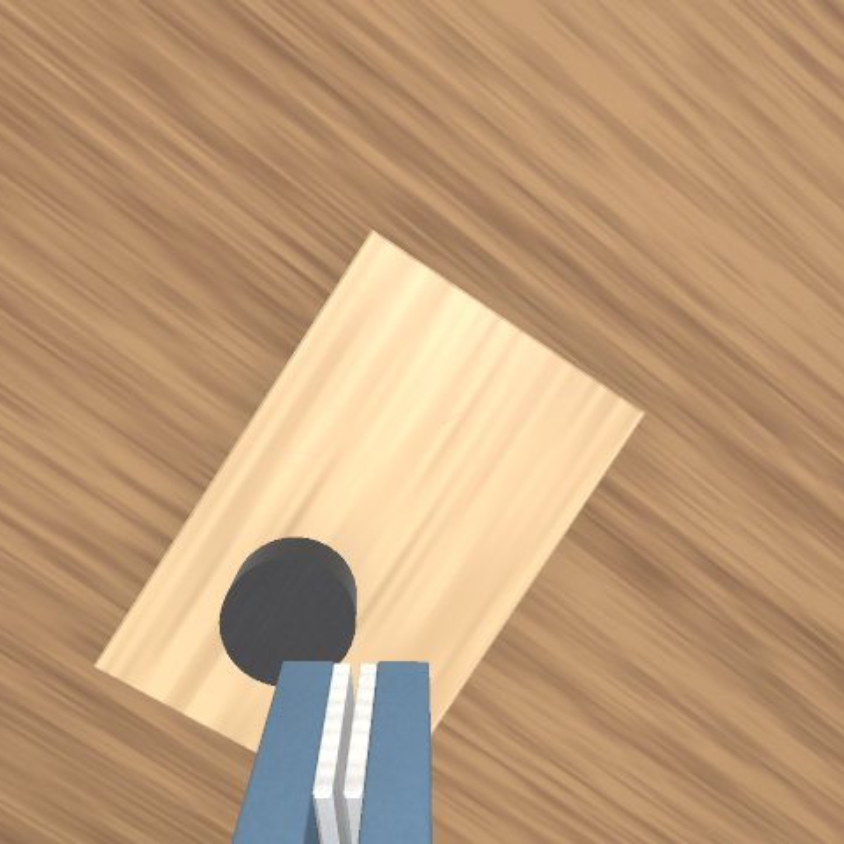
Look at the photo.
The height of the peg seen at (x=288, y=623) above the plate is 1.4 cm.
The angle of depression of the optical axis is 82 deg.
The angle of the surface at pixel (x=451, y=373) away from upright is 90 deg.
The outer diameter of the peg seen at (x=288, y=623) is 2.4 cm.
